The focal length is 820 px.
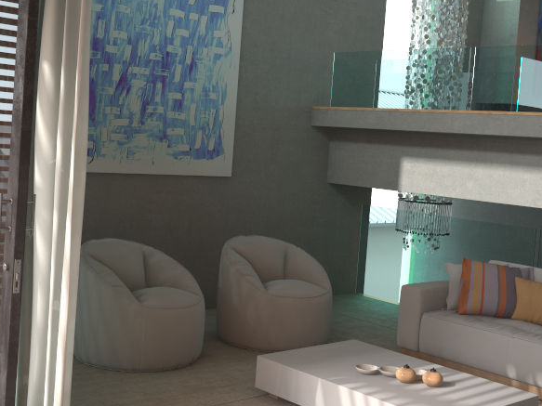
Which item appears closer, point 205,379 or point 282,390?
point 282,390

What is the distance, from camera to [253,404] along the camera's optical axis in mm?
4995

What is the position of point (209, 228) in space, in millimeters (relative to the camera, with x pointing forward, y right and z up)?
(7554, -559, -227)

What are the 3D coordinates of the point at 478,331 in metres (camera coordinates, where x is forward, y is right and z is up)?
(5.74, 1.45, -0.90)

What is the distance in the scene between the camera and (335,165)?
8.43m

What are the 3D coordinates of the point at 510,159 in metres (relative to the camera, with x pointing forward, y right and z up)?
(6.90, 2.04, 0.37)

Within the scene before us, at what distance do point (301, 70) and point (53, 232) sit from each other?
14.8 feet

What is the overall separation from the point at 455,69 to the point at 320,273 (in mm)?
2212

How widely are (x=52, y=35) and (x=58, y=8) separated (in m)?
0.14

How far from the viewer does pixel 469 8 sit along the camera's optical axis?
32.3 feet

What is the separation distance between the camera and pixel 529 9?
32.2 feet

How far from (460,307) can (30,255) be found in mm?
3239

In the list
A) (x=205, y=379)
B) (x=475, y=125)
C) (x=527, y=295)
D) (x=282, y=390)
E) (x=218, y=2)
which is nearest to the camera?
(x=282, y=390)

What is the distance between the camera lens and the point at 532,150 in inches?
266

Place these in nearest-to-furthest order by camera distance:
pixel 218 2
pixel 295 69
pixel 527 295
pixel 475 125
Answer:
pixel 527 295 → pixel 475 125 → pixel 218 2 → pixel 295 69

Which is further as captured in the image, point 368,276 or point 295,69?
point 368,276

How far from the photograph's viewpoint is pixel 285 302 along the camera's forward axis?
6192 millimetres

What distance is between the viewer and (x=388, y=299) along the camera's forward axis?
28.1 ft

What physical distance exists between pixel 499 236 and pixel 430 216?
0.80 metres

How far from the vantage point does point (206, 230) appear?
754 cm

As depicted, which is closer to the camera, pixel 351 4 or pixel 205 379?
pixel 205 379

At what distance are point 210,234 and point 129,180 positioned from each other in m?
1.02

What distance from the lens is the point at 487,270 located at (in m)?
6.18
